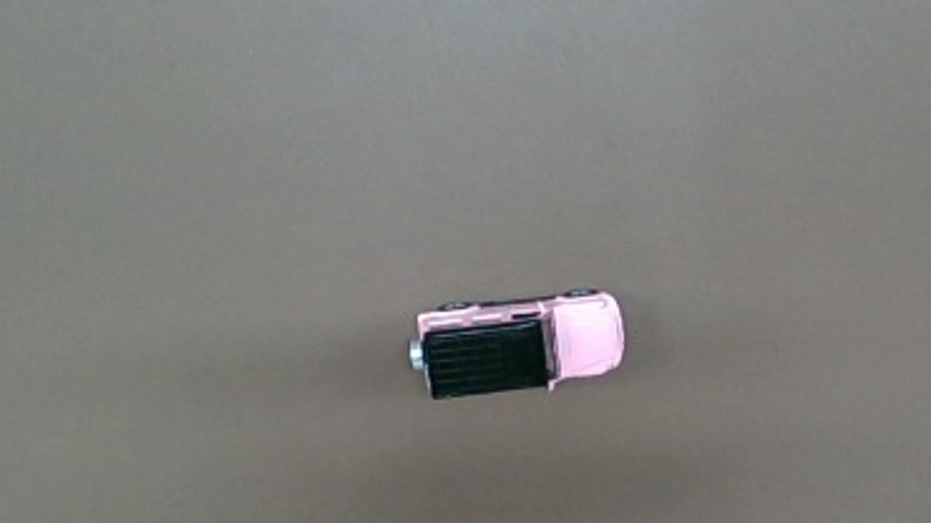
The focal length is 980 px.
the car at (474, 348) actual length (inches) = 5.1
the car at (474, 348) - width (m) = 0.054
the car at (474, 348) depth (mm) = 581
